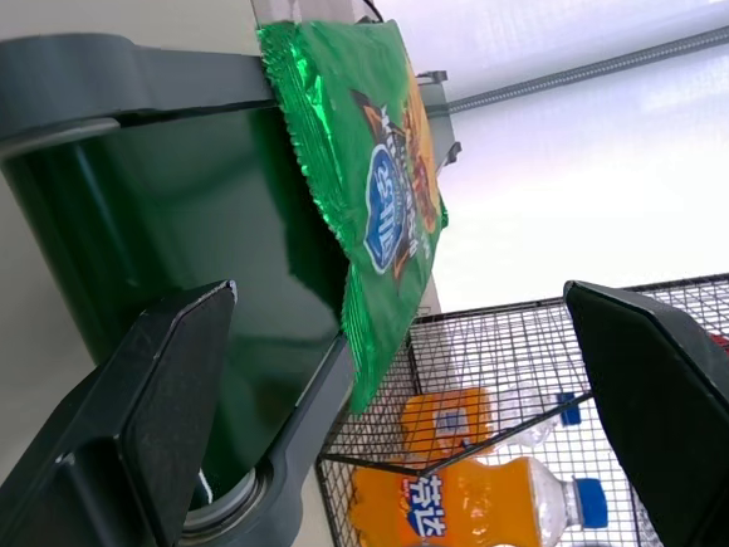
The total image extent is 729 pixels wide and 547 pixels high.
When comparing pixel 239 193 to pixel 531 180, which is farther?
pixel 531 180

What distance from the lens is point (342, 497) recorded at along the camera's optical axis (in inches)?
12.86

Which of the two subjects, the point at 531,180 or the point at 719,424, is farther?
the point at 531,180

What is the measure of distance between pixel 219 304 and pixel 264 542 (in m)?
0.052

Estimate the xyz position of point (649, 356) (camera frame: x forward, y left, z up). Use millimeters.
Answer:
(76, -44, -13)

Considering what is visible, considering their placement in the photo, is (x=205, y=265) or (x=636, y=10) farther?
(x=636, y=10)

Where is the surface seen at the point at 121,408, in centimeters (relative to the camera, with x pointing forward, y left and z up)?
(6.1, 3.0, -1.7)

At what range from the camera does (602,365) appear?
0.300 ft

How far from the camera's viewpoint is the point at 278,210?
0.138 metres

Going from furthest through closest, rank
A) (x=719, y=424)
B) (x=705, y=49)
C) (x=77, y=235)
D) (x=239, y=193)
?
(x=705, y=49)
(x=239, y=193)
(x=77, y=235)
(x=719, y=424)

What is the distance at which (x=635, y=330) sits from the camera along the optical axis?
80 mm

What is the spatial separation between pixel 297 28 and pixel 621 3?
809 millimetres

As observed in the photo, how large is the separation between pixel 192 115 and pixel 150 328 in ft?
0.185

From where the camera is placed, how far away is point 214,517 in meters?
0.100

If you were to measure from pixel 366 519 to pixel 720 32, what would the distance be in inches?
33.73

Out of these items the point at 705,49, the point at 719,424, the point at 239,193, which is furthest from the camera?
the point at 705,49

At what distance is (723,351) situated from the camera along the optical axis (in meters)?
0.070

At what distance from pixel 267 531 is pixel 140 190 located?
0.244 ft

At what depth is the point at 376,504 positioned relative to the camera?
32.9 cm

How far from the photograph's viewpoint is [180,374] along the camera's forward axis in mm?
74

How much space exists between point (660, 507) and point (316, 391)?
8.9cm

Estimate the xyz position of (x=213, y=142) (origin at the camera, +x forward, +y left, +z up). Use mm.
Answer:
(116, 36, 31)

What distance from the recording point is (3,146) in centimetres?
7.8
